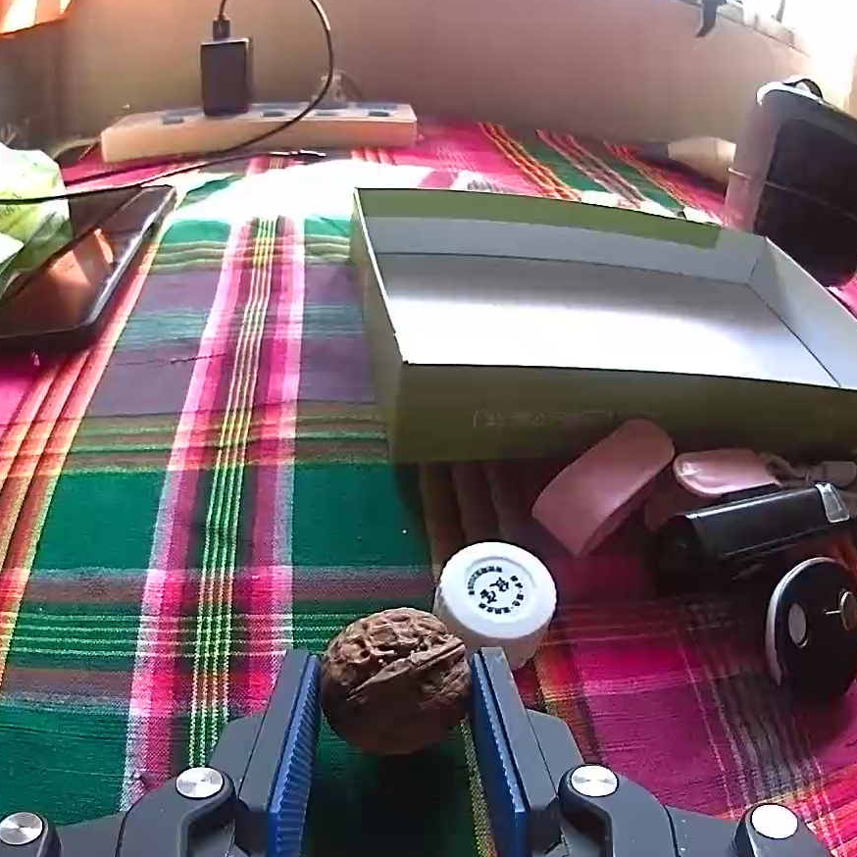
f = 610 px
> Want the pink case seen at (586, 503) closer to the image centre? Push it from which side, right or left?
Right.
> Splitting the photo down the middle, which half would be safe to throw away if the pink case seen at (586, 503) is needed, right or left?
Left.
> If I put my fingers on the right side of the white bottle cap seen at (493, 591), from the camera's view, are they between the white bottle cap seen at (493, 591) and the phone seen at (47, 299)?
No.
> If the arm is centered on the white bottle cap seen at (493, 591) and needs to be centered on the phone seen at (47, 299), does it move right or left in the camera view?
Left.
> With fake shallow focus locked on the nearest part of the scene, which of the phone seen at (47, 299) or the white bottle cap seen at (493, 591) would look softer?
The phone.
